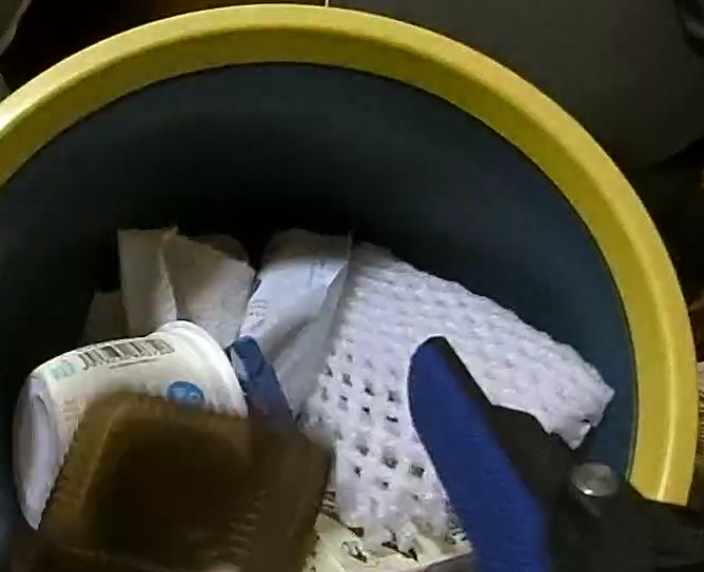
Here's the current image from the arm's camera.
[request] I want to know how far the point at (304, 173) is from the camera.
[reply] Depth: 24.1cm.
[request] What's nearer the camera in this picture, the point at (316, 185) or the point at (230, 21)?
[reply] The point at (230, 21) is the nearer one.
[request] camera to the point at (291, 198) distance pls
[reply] I'd estimate 25.2cm.
